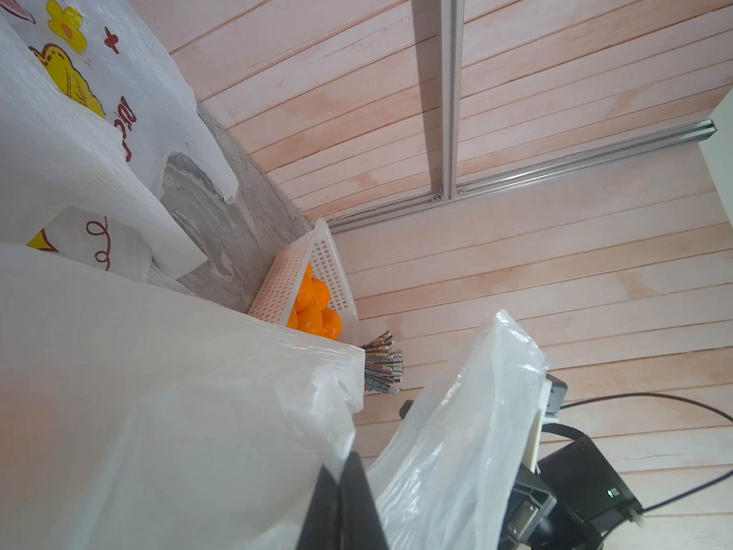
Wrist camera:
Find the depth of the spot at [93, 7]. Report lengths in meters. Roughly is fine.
0.29 m.
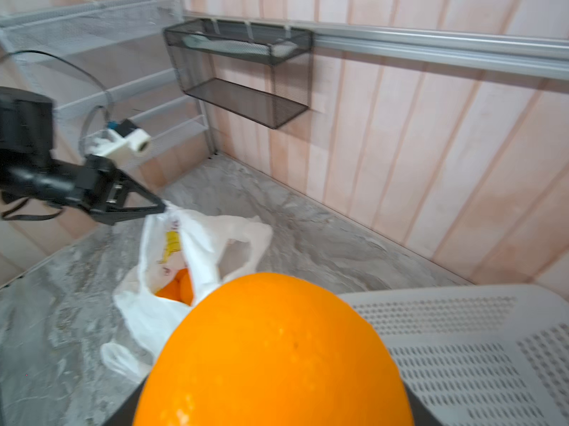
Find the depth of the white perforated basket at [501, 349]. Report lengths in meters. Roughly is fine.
0.41 m.
